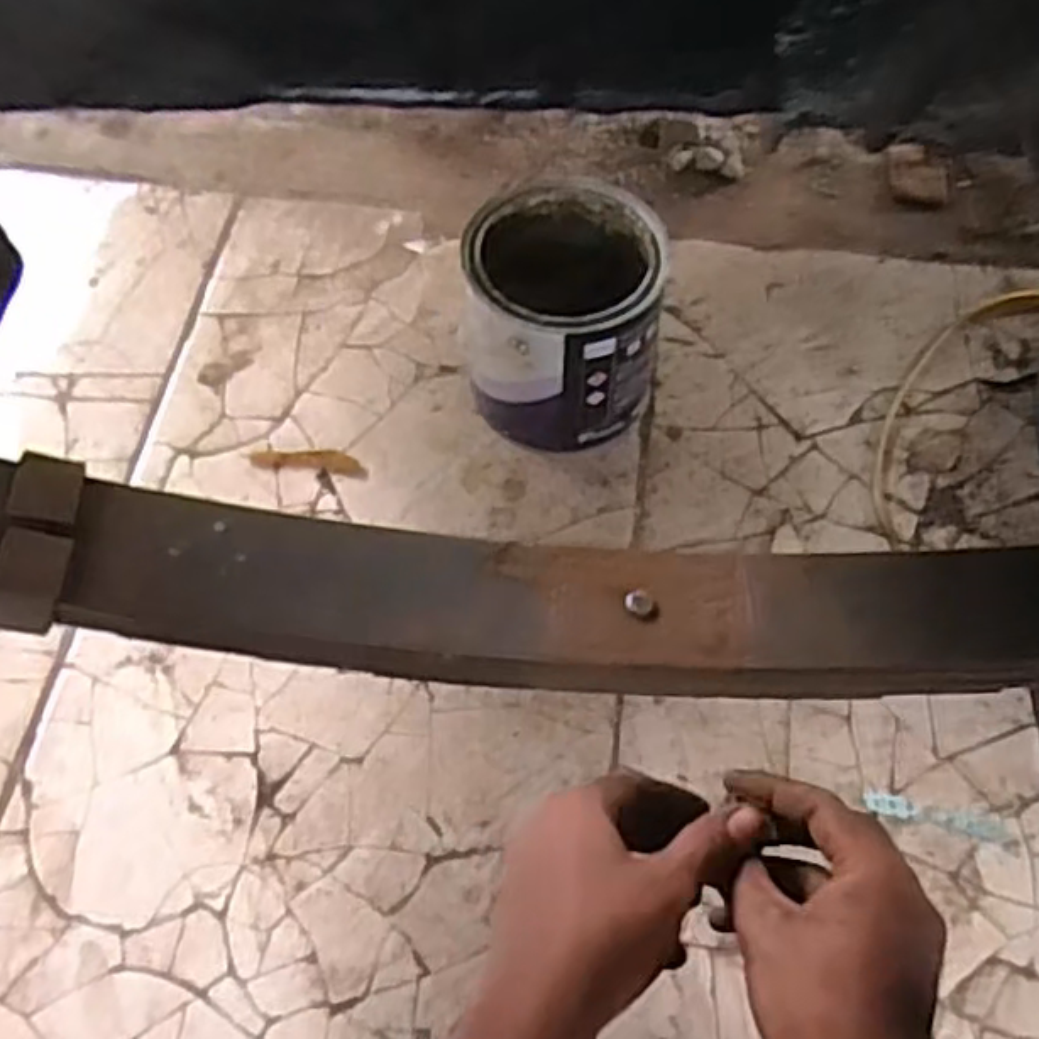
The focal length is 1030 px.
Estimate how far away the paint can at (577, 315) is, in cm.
81.3
